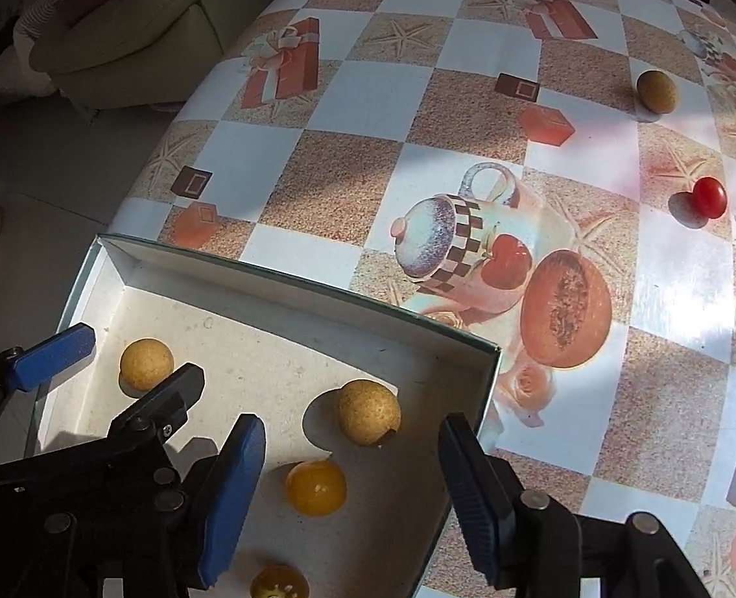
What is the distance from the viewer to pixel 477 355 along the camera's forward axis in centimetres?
13.4

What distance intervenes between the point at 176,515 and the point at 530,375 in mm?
138

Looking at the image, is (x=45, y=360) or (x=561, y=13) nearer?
(x=45, y=360)

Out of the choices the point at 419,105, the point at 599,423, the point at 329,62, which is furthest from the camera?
the point at 329,62

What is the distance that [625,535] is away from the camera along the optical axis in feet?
0.19

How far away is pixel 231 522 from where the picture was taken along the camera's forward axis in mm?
75

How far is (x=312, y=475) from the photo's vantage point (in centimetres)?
13.6

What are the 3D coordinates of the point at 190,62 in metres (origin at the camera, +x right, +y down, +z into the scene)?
(-0.428, -0.593, 0.791)

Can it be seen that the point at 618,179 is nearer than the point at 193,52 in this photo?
Yes

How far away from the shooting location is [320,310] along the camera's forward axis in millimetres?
169

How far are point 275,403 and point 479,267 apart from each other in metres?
0.11

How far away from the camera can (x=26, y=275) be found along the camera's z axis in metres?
1.11

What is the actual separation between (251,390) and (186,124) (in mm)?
194

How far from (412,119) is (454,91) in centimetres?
3.3

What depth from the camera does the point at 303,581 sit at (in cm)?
12.8

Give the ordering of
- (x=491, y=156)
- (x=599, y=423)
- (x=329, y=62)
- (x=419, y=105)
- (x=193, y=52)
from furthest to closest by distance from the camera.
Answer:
(x=193, y=52) > (x=329, y=62) > (x=419, y=105) > (x=491, y=156) > (x=599, y=423)

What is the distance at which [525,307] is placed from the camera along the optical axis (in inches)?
6.38

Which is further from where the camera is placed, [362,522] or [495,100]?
[495,100]

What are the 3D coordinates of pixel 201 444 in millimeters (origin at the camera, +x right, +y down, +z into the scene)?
(-78, 68, 167)

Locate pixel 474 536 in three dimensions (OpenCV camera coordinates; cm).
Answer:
(2.4, 5.1, 7.3)

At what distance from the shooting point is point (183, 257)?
17.1cm

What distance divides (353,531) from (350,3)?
35.5 centimetres

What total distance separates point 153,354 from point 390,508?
127 mm
